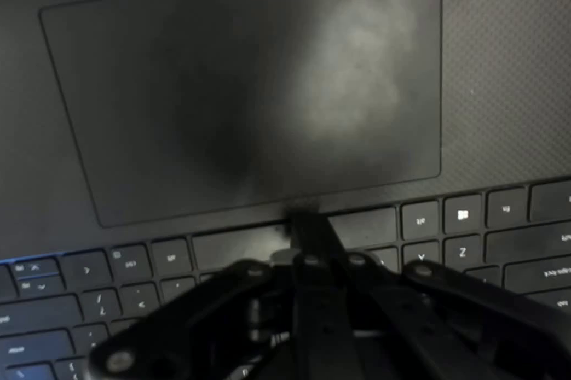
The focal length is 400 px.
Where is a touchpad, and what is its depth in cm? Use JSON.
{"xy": [255, 104], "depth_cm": 15.6}
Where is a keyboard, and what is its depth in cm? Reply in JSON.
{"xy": [36, 311], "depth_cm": 18.4}
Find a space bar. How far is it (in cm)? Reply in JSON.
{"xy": [238, 243], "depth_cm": 17.5}
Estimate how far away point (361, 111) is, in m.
0.158
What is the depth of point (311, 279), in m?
0.114
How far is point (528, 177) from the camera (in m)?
0.170
